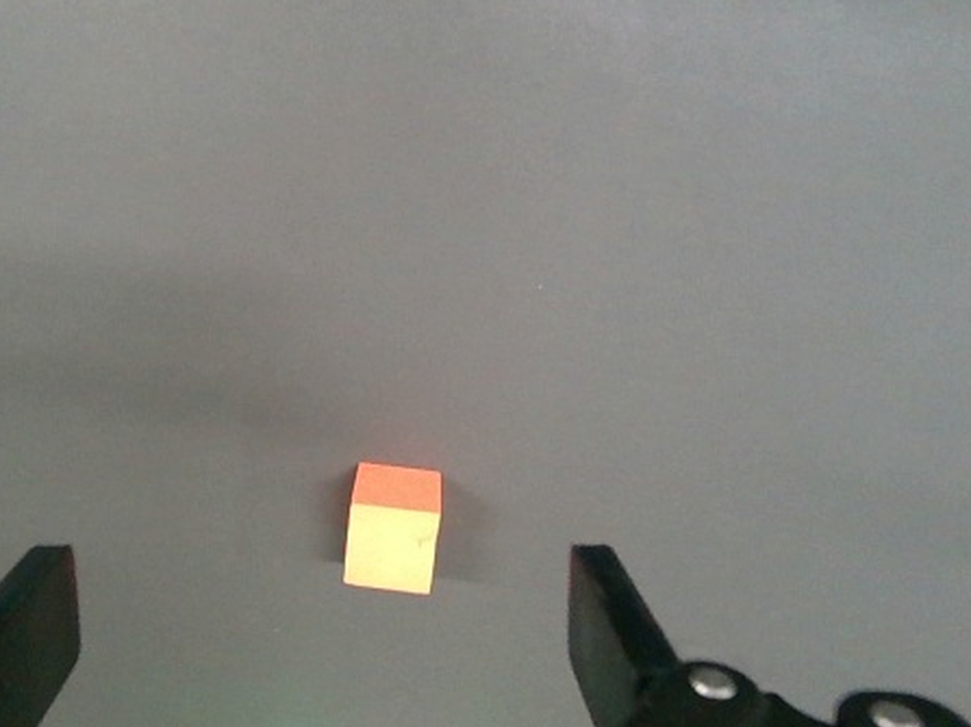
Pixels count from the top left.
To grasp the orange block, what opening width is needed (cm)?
6.0 centimetres
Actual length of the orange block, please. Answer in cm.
8.5 centimetres
